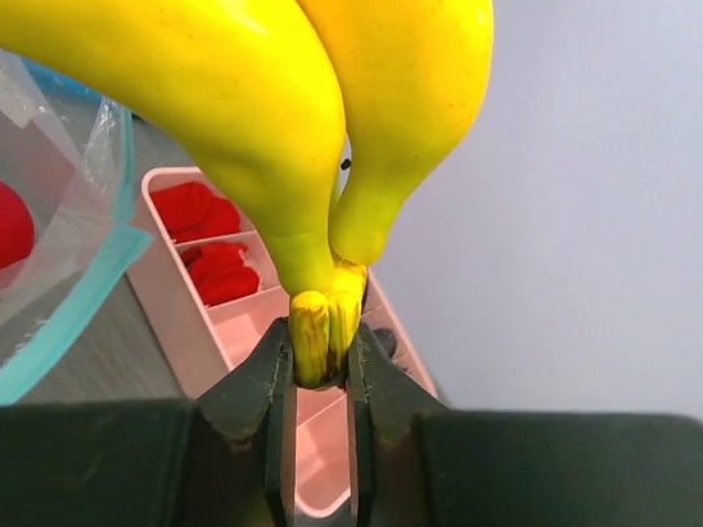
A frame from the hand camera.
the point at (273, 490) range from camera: 7 centimetres
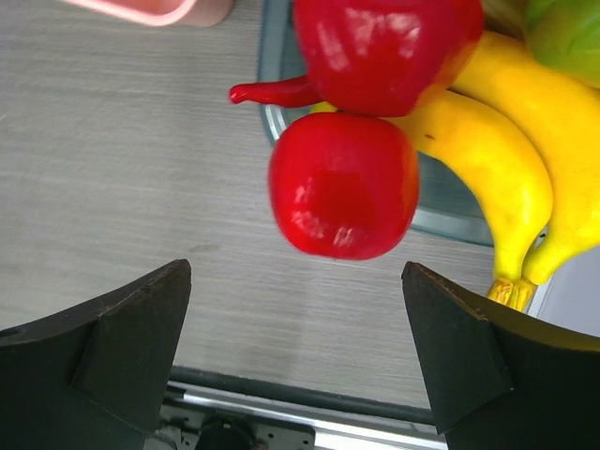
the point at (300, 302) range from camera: 35 centimetres
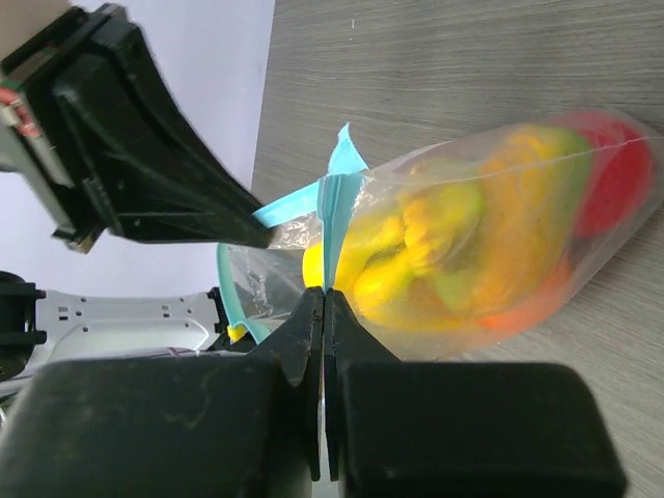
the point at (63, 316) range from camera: 41 centimetres
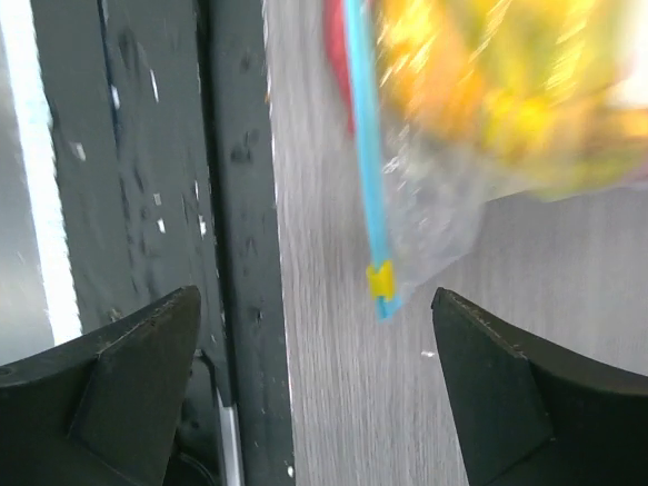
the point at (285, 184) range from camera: 28 centimetres
